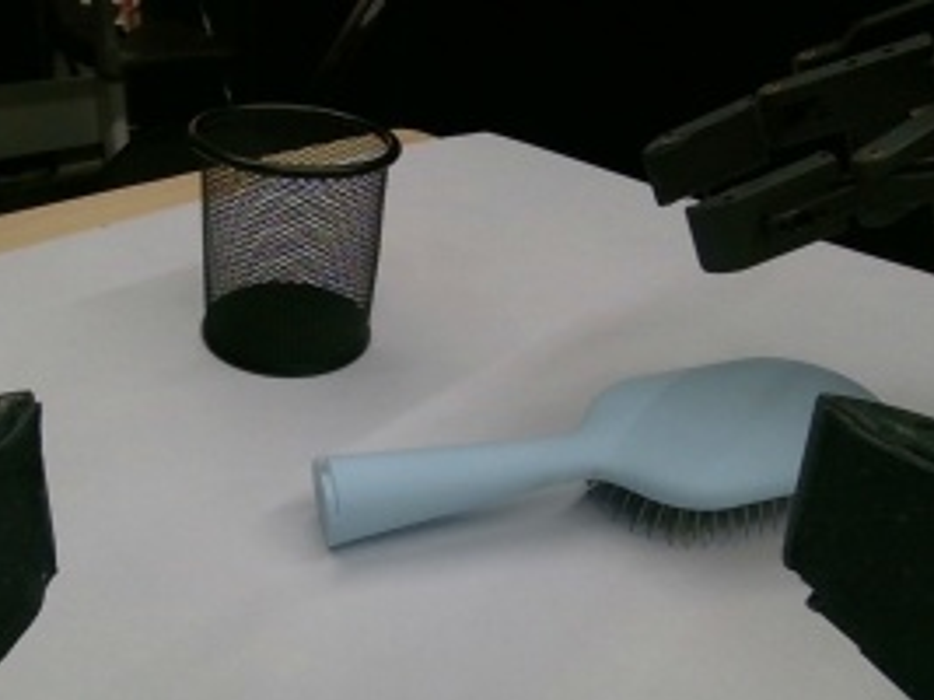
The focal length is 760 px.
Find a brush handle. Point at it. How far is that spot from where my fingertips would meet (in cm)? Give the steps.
Where the fingertips would meet: pixel (434, 470), depth ≈ 11.4 cm
Brush handle: pixel (383, 491), depth ≈ 25.8 cm
Forward = object depth − fingertip depth = 25.8 − 11.4 = 14.4 cm
Right of the fingertips ≈ -0.5 cm
Down from the fingertips ≈ 1.7 cm
Straight-line distance = √(forward² + right² + down²) = √(14.4² + (-0.5)² + 1.7²) = 14.5 cm
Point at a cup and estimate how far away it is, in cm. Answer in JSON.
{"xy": [274, 211], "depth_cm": 30.2}
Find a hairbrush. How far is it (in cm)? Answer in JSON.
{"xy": [683, 449], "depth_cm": 27.1}
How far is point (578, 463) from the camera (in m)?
0.275
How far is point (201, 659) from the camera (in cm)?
22.7
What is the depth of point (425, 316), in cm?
40.8
